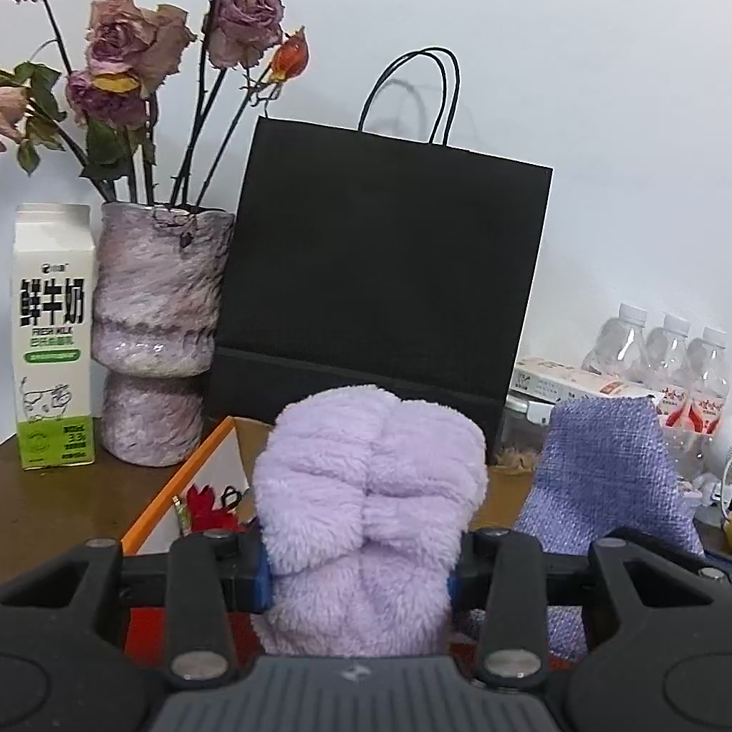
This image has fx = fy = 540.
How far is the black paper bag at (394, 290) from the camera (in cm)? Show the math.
Actual size ≈ 24.8 cm
Endpoints: (227, 264), (524, 311)
Size in the image = √((524 - 227)² + (311 - 264)²) = 301 px
Distance from the camera = focal length × actual size / size in the image = 540 × 24.8 / 301 = 44.5 cm
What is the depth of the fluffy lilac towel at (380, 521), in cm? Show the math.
Actual size ≈ 4.6 cm
Endpoints: (260, 521), (469, 521)
Size in the image = 469 - 260 = 209 px
Distance from the camera = focal length × actual size / size in the image = 540 × 4.6 / 209 = 11.9 cm
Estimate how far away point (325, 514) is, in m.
0.108
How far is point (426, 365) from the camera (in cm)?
43.9
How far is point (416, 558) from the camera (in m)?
0.105
